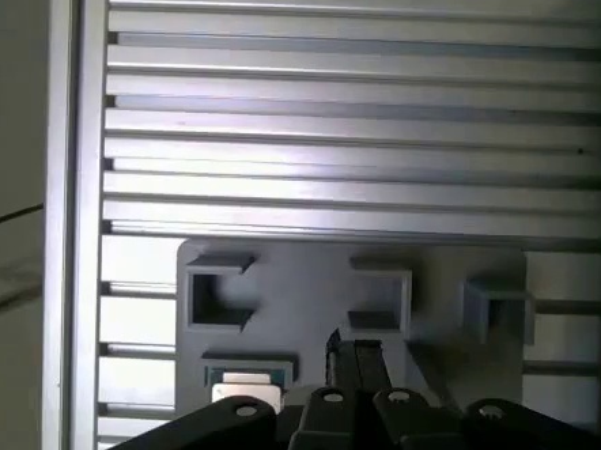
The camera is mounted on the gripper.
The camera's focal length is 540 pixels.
Along the viewing direction, how far away is the surface at (120, 207), in centimetres?
34.4 cm
Estimate the distance from the camera to the surface at (180, 75). Answer in centimetres.
33.5 cm
i need the depth for the surface at (235, 29)
Answer in centimetres.
33.1 cm
Range to the surface at (327, 18), in centimetres?
32.8 cm
Kindly provide the distance between the surface at (327, 18) and the surface at (2, 389). Answer in centimetres.
123.6 cm
The surface at (200, 40) and the surface at (2, 389): which is further from the camera?
the surface at (2, 389)
Please tell me the depth of the surface at (261, 268) as seen from the camera. Answer in centimetres.
33.7 cm
